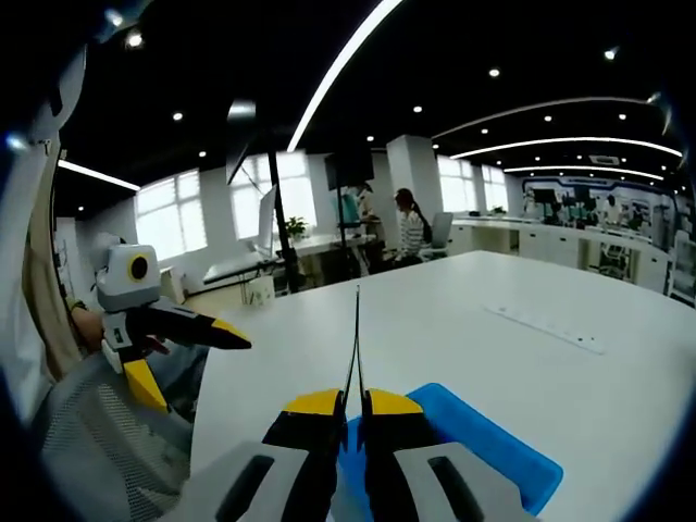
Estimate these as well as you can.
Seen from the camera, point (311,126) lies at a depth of 329.5cm.
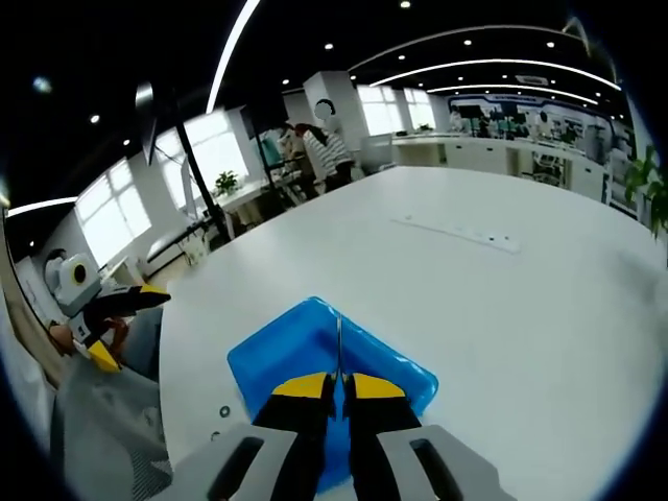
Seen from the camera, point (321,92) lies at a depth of 297.6cm.
